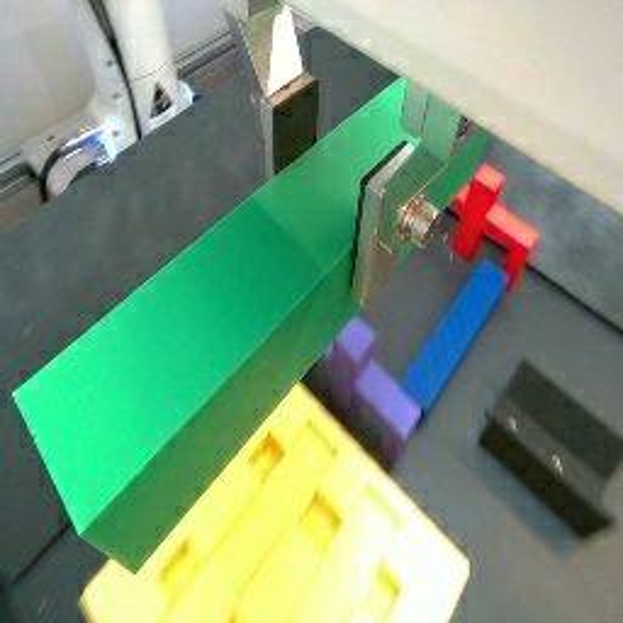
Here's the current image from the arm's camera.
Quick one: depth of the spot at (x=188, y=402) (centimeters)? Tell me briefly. Measured from the camera, the spot at (x=188, y=402) is 11.2 centimeters away.
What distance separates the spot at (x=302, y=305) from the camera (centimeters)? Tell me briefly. The estimated depth of the spot at (x=302, y=305) from the camera is 13.3 centimeters.
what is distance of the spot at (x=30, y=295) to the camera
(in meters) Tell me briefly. Relative to the camera, the spot at (x=30, y=295) sits at a depth of 0.361 meters.
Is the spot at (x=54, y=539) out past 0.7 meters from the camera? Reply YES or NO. NO
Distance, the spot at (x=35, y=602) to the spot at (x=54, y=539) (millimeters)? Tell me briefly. The spot at (x=35, y=602) and the spot at (x=54, y=539) sit about 41 millimeters from each other.
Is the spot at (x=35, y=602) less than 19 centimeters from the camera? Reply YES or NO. NO
